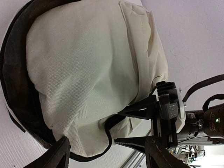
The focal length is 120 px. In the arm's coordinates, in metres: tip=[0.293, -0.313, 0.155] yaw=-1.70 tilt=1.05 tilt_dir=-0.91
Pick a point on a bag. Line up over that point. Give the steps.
Bag: at (87, 63)
Spot straight below the gripper: (76, 133)
Offset right in the image: about 0.002 m
Offset up in the image: about 0.080 m
Image right, in the arm's axes = (cos(yaw), sin(yaw)) = (cos(-1.70), sin(-1.70)) = (-0.129, -0.992)
Image up, in the arm's axes = (-sin(yaw), cos(yaw)) = (0.992, -0.129)
Move = offset right * image right + offset up * image up = 0.002 * (-0.129, -0.992) + 0.080 * (0.992, -0.129) = (0.079, -0.012) m
New position = tip + move = (0.293, -0.313) + (0.079, -0.012) = (0.372, -0.325) m
Distance to move = sqrt(0.079^2 + (-0.012)^2) = 0.080 m
Lined up to begin with (within 0.02 m)? 0.080 >= 0.02, so no
